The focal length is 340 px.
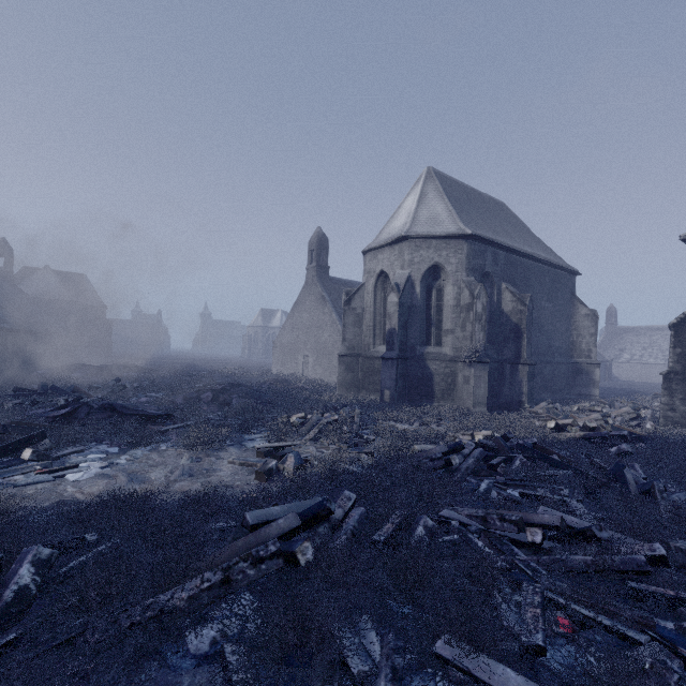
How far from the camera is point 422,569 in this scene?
3320 mm

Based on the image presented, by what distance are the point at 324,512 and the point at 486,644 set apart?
1.92 meters

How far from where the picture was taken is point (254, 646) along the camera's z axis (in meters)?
2.40

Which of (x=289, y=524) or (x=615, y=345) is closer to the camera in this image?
(x=289, y=524)

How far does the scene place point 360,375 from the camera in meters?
16.9

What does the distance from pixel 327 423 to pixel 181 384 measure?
12478 mm

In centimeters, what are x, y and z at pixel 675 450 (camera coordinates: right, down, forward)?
(867, 281, 894)

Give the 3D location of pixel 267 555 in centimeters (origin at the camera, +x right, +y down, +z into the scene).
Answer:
(-71, 200, 322)

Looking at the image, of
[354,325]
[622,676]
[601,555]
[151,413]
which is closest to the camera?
[622,676]

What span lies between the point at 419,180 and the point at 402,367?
9942mm

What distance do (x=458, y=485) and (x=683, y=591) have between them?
276 cm

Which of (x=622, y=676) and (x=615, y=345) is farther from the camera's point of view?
(x=615, y=345)

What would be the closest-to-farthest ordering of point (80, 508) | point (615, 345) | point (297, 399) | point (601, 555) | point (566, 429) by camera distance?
point (601, 555) < point (80, 508) < point (566, 429) < point (297, 399) < point (615, 345)

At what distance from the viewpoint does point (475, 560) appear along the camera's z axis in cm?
371

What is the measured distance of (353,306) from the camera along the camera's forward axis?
1703 cm

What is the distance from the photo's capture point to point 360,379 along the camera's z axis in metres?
16.9

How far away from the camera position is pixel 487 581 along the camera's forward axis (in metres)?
3.33

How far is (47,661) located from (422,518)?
3.61 metres

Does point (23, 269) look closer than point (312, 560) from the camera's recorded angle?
No

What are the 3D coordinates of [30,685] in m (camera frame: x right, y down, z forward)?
(-1.91, 2.09, 2.10)

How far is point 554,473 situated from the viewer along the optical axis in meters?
6.62

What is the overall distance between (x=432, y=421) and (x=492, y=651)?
9467 millimetres

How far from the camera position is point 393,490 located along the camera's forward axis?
516 centimetres
